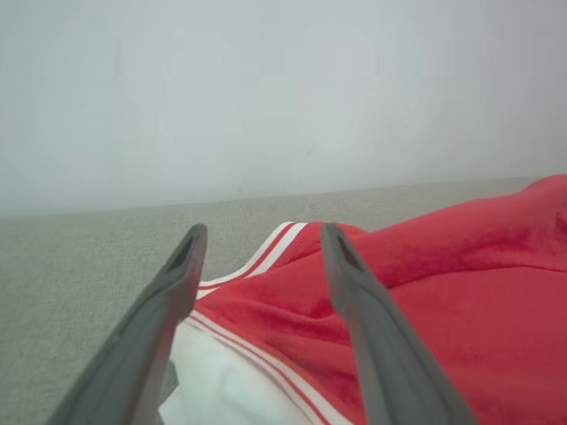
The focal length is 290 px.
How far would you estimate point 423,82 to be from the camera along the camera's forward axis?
471 mm

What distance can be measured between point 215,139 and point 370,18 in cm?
26.9

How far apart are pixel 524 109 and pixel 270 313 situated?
0.647m

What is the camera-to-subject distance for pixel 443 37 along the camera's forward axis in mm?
438

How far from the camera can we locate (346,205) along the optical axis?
1.143 feet

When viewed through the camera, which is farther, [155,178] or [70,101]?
[155,178]

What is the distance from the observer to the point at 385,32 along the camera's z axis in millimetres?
413

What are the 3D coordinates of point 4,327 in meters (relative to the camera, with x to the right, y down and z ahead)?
(-0.187, 0.077, 0.166)

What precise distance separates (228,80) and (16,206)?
373 millimetres

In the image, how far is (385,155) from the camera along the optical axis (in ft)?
1.740

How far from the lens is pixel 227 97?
1.315 ft

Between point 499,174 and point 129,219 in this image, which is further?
point 499,174

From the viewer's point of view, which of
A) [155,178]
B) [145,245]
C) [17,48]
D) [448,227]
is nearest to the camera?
[448,227]

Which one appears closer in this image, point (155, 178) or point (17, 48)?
point (17, 48)

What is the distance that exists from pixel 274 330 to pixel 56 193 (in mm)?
427

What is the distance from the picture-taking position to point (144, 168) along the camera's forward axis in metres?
0.422

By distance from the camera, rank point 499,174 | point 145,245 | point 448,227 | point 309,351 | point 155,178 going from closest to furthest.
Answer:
point 309,351
point 448,227
point 145,245
point 155,178
point 499,174

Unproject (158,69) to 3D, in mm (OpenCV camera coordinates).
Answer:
(-160, -185, 359)

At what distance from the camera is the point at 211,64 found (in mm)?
373

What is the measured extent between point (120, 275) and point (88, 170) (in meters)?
0.268

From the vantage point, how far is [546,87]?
53.7 centimetres

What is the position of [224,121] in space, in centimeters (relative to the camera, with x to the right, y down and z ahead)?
(-8.6, -13.4, 41.9)

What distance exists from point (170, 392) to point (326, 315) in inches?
3.90
